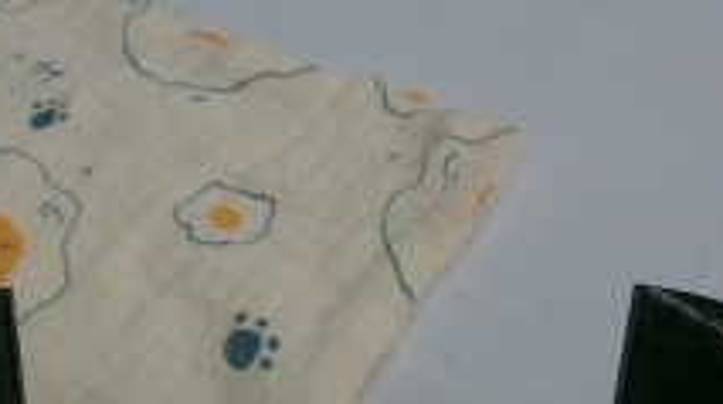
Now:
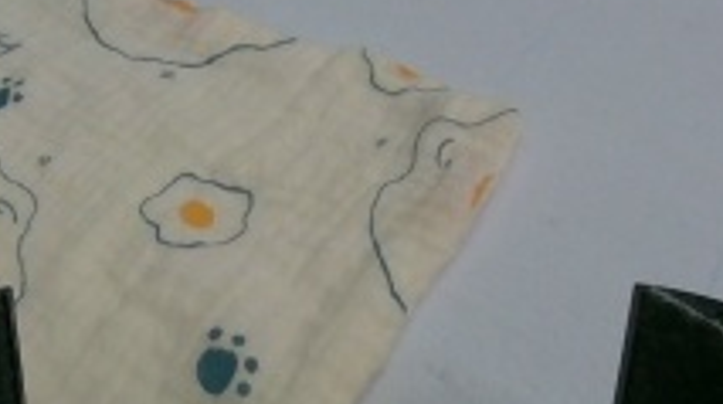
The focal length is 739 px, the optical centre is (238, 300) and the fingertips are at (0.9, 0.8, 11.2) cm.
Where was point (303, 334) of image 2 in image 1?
[321, 319]
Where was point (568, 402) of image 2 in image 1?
[563, 383]
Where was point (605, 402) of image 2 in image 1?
[604, 395]
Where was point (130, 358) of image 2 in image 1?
[164, 337]
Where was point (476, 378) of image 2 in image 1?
[478, 361]
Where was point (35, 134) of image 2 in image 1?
[79, 148]
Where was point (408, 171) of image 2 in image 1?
[417, 181]
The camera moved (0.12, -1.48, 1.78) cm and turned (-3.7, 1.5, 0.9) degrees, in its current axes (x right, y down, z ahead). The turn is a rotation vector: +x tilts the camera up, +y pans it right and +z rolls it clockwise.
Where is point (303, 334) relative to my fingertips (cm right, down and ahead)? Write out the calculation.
Same point in image 1: (321, 319)
Lens distortion: small
With the camera's turn undone = (321, 319) rotated by (3.7, -1.5, -0.9) degrees = (301, 270)
Parallax in y = 270 - 334 = -64 px
Pixels from centre = 270 - 300 = -30 px
Depth = (focal length × move down - pixels from centre × move ahead) / parallax = (739 × (-1.48) - (-30) × 1.78) / (-64) = (-1093.72 - (-53.4)) / (-64) = -1040.32 / (-64) = 16.3 cm
Right of the camera = (x - centre x) × depth / focal length = (303 - 238) × 16.3 / 739 = 1.4 cm
Down from the camera = (y - centre y) × depth / focal length = (334 - 300) × 16.3 / 739 = 0.7 cm
Offset = (right, down, depth) - fingertips = (1.4, 0.7, 16.3) - (0.9, 0.8, 11.2) = (0.5, -0.1, 5.1) cm
If I closed now, would that point be between the fingertips? no
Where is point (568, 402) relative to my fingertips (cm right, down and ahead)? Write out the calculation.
Same point in image 1: (563, 383)
Lens distortion: small
With the camera's turn undone = (563, 383) rotated by (3.7, -1.5, -0.9) degrees = (540, 329)
Parallax in y = 329 - 402 = -73 px
Pixels from centre = 329 - 300 = 29 px
Depth = (focal length × move down - pixels from centre × move ahead) / parallax = (739 × (-1.48) - 29 × 1.78) / (-73) = (-1093.72 - 51.62) / (-73) = -1145.34 / (-73) = 15.7 cm
Right of the camera = (x - centre x) × depth / focal length = (568 - 238) × 15.7 / 739 = 7.0 cm
Down from the camera = (y - centre y) × depth / focal length = (402 - 300) × 15.7 / 739 = 2.2 cm
Offset = (right, down, depth) - fingertips = (7.0, 2.2, 15.7) - (0.9, 0.8, 11.2) = (6.1, 1.4, 4.5) cm
If I closed now, would that point be between the fingertips? no
